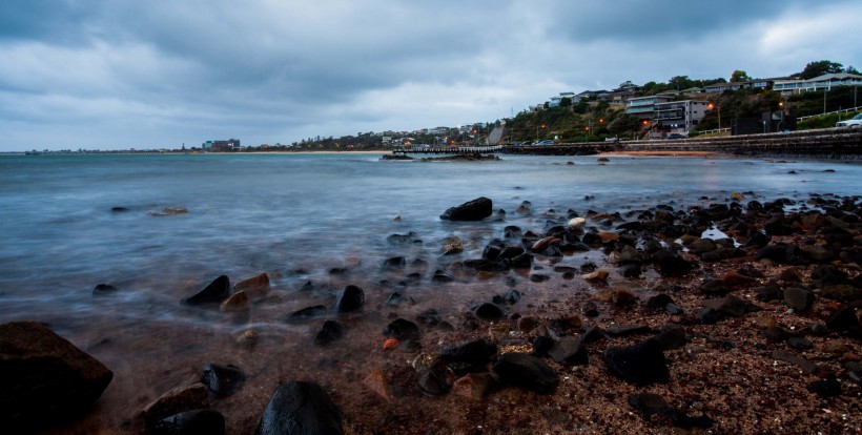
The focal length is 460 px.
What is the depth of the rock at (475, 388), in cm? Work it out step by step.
Edge pixels: (452, 386), (492, 386)
Real size ≈ 24.3 cm
Size in pixels = 492 - 452 = 40 px
Distance from the camera = focal length · real size / size in pixels = 460 · 24.3 / 40 = 279.4 cm
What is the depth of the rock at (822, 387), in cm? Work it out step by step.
Edge pixels: (806, 388), (841, 386)
Real size ≈ 19.1 cm
Size in pixels = √((841 - 806)² + (388 - 386)²) = 35 px
Distance from the camera = focal length · real size / size in pixels = 460 · 19.1 / 35 = 251.0 cm
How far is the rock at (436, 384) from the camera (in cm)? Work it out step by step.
Edge pixels: (418, 384), (450, 384)
Real size ≈ 20.0 cm
Size in pixels = 450 - 418 = 32 px
Distance from the camera = focal length · real size / size in pixels = 460 · 20.0 / 32 = 287.5 cm
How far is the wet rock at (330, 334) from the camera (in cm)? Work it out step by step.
Edge pixels: (316, 332), (345, 332)
Real size ≈ 24.1 cm
Size in pixels = 345 - 316 = 29 px
Distance from the camera = focal length · real size / size in pixels = 460 · 24.1 / 29 = 382.3 cm
